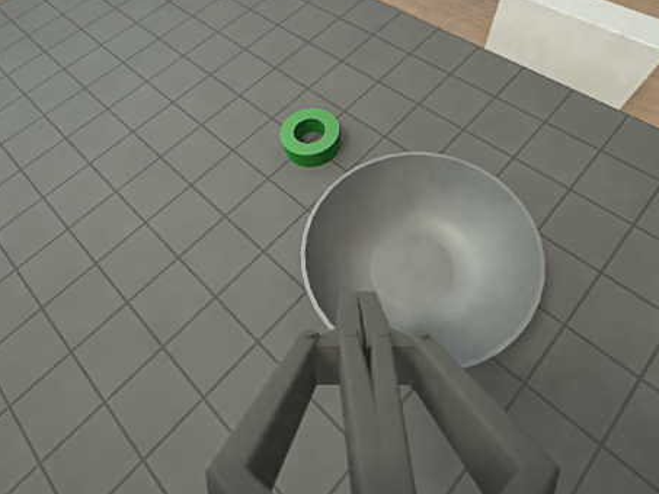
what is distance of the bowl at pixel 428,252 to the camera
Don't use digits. twenty-eight centimetres
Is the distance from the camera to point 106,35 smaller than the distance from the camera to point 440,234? no
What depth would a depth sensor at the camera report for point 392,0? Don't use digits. one hundred sixty-two centimetres
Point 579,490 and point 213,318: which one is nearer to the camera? point 579,490
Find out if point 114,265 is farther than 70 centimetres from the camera no
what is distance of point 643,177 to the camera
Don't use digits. twenty-eight centimetres
